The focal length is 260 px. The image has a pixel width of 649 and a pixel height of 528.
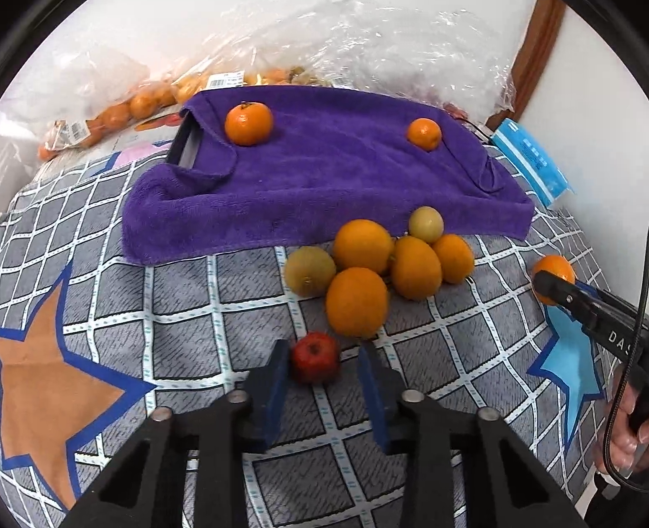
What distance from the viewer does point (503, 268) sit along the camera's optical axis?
0.18 meters

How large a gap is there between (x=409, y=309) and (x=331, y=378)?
64 millimetres

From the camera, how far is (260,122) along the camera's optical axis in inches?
7.57

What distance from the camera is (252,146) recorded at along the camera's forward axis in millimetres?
208

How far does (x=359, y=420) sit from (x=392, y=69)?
38.4 cm

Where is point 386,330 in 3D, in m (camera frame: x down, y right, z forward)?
(0.036, 0.034, 0.136)

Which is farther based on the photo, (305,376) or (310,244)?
(310,244)

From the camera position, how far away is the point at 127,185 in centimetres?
16.6

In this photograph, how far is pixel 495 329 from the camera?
0.15 meters

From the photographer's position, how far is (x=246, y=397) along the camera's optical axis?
0.236 feet

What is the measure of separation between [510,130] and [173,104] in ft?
1.70

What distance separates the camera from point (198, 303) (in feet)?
0.41

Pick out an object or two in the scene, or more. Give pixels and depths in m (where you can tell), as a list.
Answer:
- checked cloth (203, 297): 0.127 m
- small red fruit (315, 357): 0.106 m
- orange star (48, 368)
- purple towel (328, 176): 0.197 m

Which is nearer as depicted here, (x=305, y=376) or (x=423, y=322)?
(x=305, y=376)

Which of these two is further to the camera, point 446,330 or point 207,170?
point 207,170

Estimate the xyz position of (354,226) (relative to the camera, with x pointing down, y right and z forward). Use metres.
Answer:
(-0.021, 0.016, 0.141)

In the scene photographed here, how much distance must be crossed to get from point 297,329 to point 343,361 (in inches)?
1.12

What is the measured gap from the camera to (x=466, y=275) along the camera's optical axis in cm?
15.4
